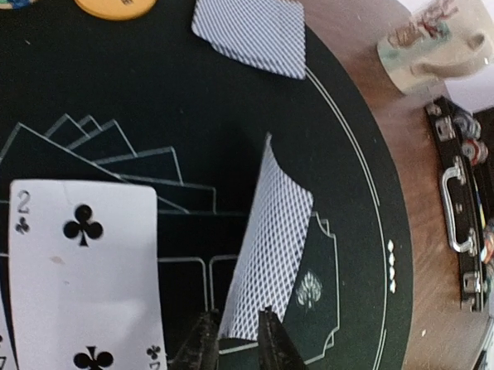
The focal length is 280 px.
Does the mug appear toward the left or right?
right
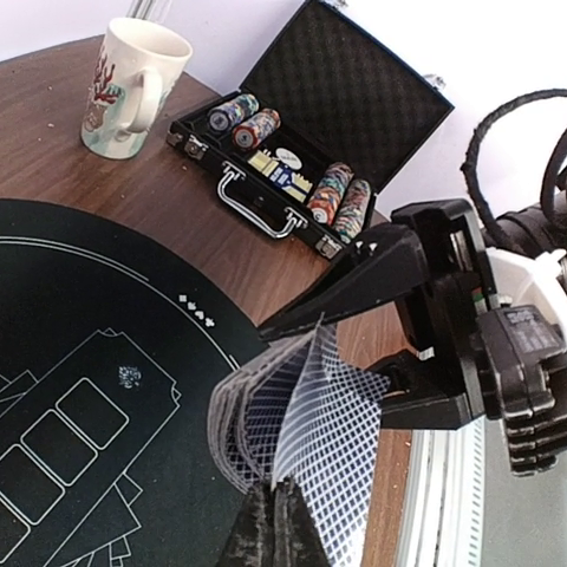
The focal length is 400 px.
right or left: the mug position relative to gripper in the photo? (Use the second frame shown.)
left
